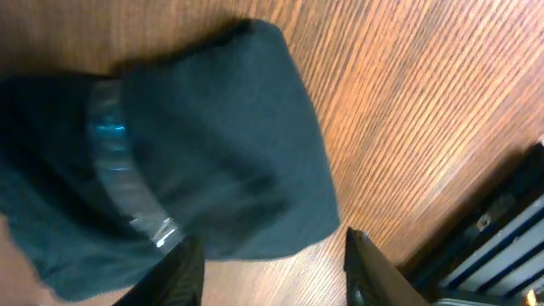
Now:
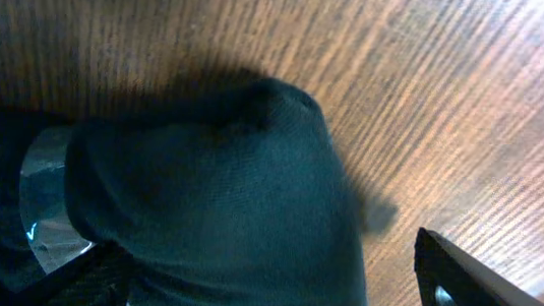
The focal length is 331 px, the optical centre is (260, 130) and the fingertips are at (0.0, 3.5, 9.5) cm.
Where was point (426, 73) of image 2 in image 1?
[340, 17]
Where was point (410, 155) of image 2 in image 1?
[342, 75]
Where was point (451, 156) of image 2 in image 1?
[369, 73]
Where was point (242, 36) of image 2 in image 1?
[219, 5]
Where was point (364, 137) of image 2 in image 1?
[309, 67]
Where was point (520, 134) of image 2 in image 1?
[408, 52]
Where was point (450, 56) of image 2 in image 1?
[352, 4]
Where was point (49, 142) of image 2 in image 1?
[103, 91]
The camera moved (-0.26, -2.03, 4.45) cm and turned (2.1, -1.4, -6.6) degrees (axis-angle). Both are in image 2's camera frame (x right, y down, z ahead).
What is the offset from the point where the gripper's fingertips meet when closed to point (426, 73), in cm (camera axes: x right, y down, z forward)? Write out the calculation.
Same point in image 1: (340, 17)
Lens distortion: small
With the camera's turn undone = (340, 17) rotated by (-2.1, 1.4, 6.6) degrees = (359, 40)
Shift in x = 359 - 426 = -67 px
Pixels from centre = 359 - 260 = 99 px
Depth = (focal length · move right - pixels from centre · move ahead) / shift = (331 · (-0.26) - 99 · 4.45) / (-67) = (-86.06 - 440.55) / (-67) = -526.61 / (-67) = 7.9 cm
Right of the camera = (x - centre x) · depth / focal length = (426 - 260) · 7.9 / 331 = 4.0 cm
Down from the camera = (y - centre y) · depth / focal length = (73 - 130) · 7.9 / 331 = -1.4 cm
From the fingertips = (right, down, depth) - fingertips = (4.0, -1.4, 7.9) - (0.0, 3.5, 9.5) = (4.0, -4.9, -1.6) cm
If I closed now, would that point be between the fingertips? no
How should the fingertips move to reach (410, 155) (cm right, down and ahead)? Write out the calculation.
Same point in image 1: (342, 75)
Lens distortion: small
With the camera's turn undone = (342, 75) rotated by (-2.1, 1.4, 6.6) degrees = (355, 97)
Shift in y = 97 - 155 = -58 px
Pixels from centre = 97 - 130 = -33 px
Depth = (focal length · move down - pixels from centre · move ahead) / shift = (331 · (-2.03) - (-33) · 4.45) / (-58) = (-671.93 - (-146.85)) / (-58) = -525.08 / (-58) = 9.1 cm
Right of the camera = (x - centre x) · depth / focal length = (410 - 260) · 9.1 / 331 = 4.1 cm
Down from the camera = (y - centre y) · depth / focal length = (155 - 130) · 9.1 / 331 = 0.7 cm
From the fingertips = (right, down, depth) - fingertips = (4.1, 0.7, 9.1) - (0.0, 3.5, 9.5) = (4.1, -2.8, -0.4) cm
If I closed now, would that point be between the fingertips? no
